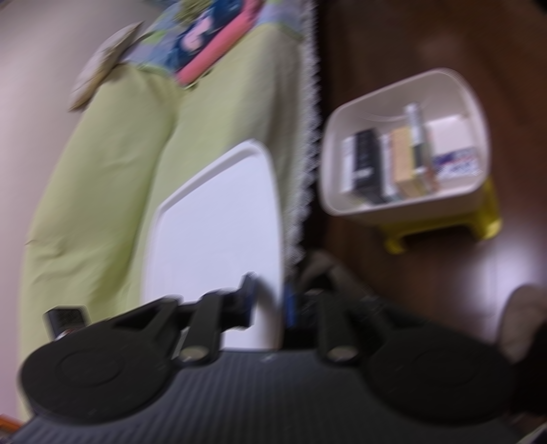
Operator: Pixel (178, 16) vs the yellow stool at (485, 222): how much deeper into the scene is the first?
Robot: 700 millimeters
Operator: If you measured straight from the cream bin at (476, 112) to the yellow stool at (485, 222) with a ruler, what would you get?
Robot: 226 millimeters
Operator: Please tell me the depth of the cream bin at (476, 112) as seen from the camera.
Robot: 239 millimeters
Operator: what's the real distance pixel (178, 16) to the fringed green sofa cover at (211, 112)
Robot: 1065 millimeters
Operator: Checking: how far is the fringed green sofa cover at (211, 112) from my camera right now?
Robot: 622 millimeters
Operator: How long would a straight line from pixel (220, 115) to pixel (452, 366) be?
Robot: 636 millimeters
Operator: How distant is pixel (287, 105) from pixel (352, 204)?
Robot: 397 millimeters
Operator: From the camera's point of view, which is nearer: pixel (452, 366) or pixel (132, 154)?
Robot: pixel (452, 366)
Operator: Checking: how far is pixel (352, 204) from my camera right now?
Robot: 437 millimeters
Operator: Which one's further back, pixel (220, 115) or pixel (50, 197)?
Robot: pixel (50, 197)
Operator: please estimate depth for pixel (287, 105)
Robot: 677 millimeters
